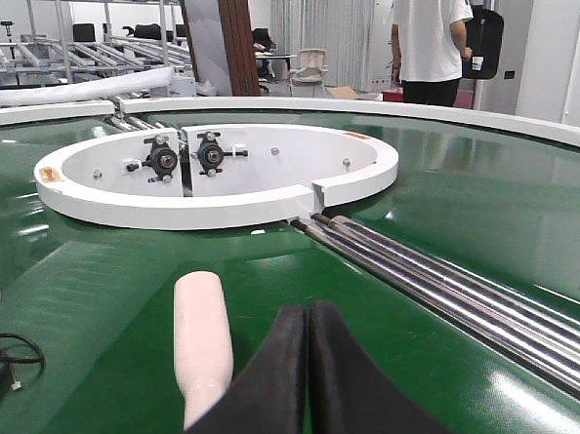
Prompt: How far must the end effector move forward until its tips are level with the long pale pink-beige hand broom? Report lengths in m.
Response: About 0.167 meters.

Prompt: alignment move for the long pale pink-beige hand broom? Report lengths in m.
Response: Left: 0.066 meters / down: 0.120 meters.

